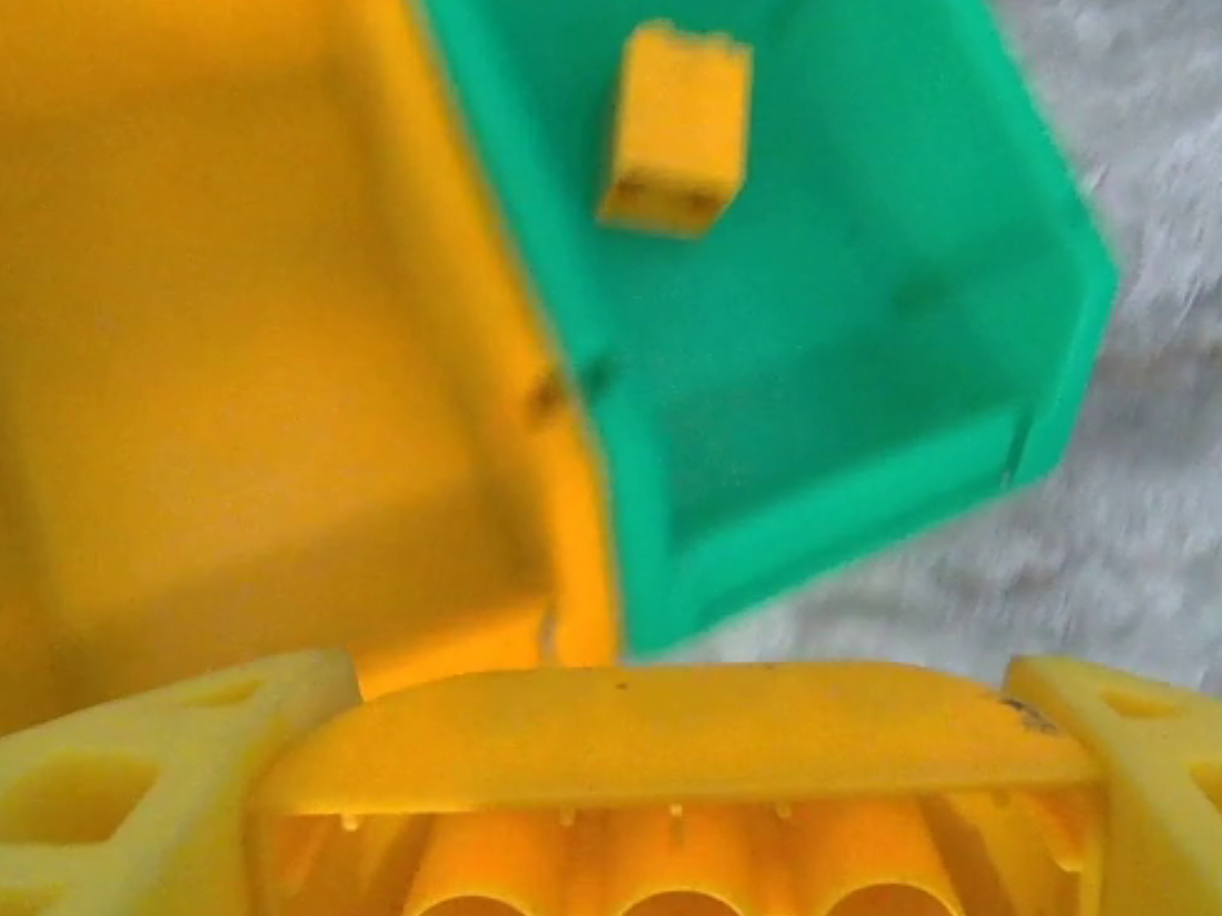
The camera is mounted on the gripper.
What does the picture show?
A gripper is over two open bins side by side on a fluffy surface, and one of the bins holds a small block.
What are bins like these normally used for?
Storing and sorting small items
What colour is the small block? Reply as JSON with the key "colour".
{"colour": "yellow"}
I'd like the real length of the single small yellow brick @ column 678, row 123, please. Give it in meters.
0.052 m.
